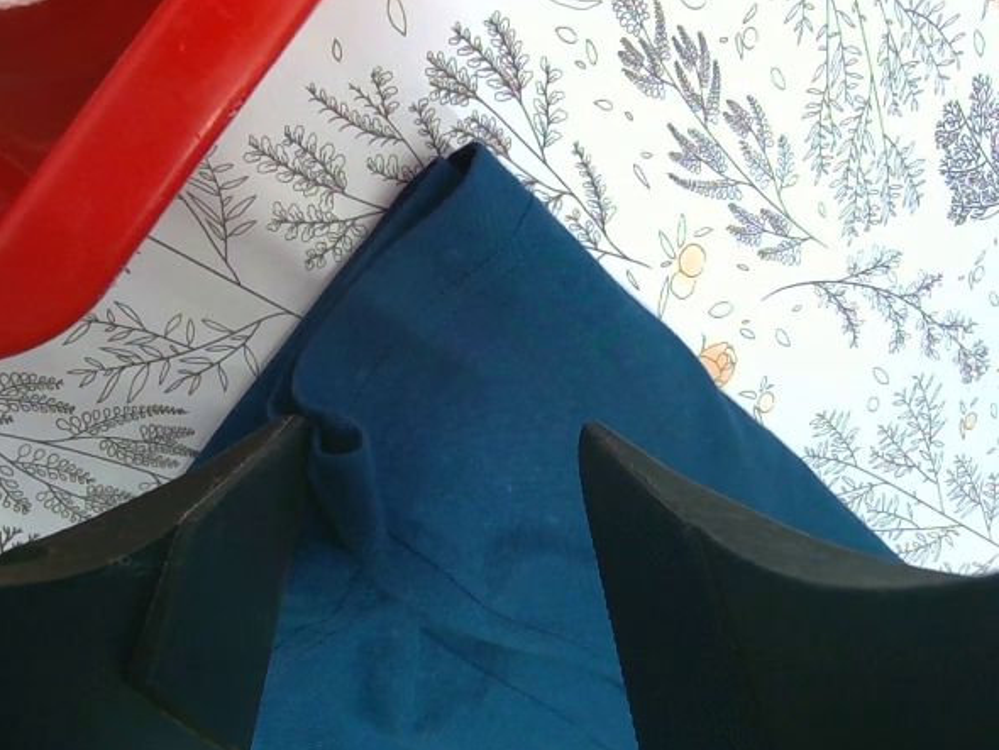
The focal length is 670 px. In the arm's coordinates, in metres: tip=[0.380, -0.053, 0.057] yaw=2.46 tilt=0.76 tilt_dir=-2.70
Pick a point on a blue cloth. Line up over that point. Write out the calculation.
Blue cloth: pixel (444, 628)
Where the gripper would land: (395, 400)
Error right in the image ≈ 0.012 m
Error up in the image ≈ -0.067 m
Image right, in the arm's axes = (cos(yaw), sin(yaw)) = (cos(2.46), sin(2.46)) = (-0.777, 0.630)
Image up, in the arm's axes = (-sin(yaw), cos(yaw)) = (-0.630, -0.777)
Move = error right · image right + error up · image up = 0.012 · (-0.777, 0.630) + (-0.067) · (-0.630, -0.777) = (0.033, 0.060) m
Target = tip + move = (0.380, -0.053) + (0.033, 0.060) = (0.413, 0.007) m
Length of the move = √(0.033² + 0.060²) = 0.068 m
Lined up to begin with (within 0.02 m)? 0.068 ≥ 0.02, so no
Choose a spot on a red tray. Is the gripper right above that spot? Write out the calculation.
Red tray: pixel (68, 70)
Where the gripper would land: (395, 400)
Error right in the image ≈ -0.070 m
Error up in the image ≈ 0.078 m
Image right, in the arm's axes = (cos(yaw), sin(yaw)) = (cos(2.46), sin(2.46)) = (-0.777, 0.630)
Image up, in the arm's axes = (-sin(yaw), cos(yaw)) = (-0.630, -0.777)
Move = error right · image right + error up · image up = -0.070 · (-0.777, 0.630) + 0.078 · (-0.630, -0.777) = (0.005, -0.105) m
Target = tip + move = (0.380, -0.053) + (0.005, -0.105) = (0.385, -0.158) m
Length of the move = √(0.005² + (-0.105)²) = 0.105 m
Lined up (within 0.02 m)? 0.105 ≥ 0.02, so no
